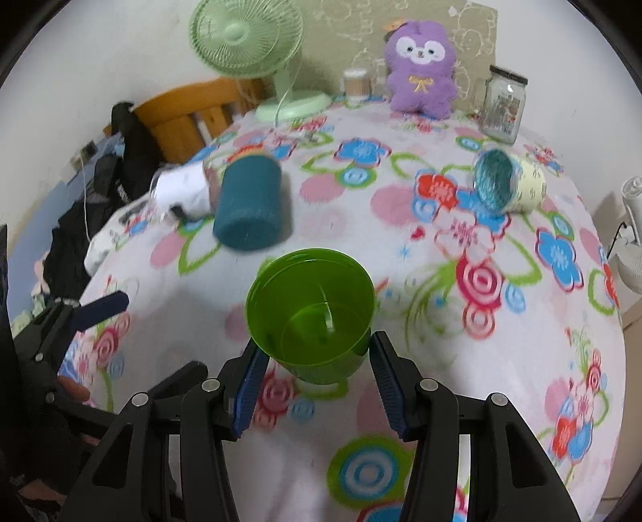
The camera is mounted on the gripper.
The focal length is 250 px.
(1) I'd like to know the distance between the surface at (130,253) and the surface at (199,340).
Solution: 20 centimetres
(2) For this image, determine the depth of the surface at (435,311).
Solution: 17 centimetres
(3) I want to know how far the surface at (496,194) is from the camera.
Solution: 22 centimetres
